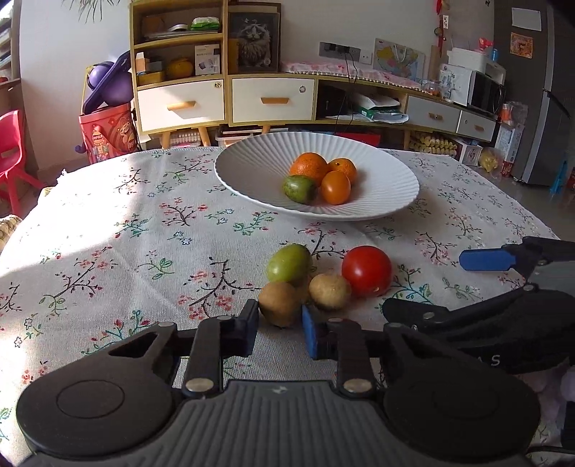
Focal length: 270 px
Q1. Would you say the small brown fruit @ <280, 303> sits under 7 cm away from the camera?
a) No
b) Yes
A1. a

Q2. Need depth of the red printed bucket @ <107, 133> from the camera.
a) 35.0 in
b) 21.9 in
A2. a

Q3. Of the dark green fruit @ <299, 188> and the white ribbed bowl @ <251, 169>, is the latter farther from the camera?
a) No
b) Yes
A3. b

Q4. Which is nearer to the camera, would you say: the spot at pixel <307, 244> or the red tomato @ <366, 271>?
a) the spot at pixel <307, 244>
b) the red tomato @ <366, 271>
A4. b

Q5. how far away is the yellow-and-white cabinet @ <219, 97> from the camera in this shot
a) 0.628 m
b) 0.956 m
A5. b

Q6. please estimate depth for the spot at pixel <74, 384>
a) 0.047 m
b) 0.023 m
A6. a

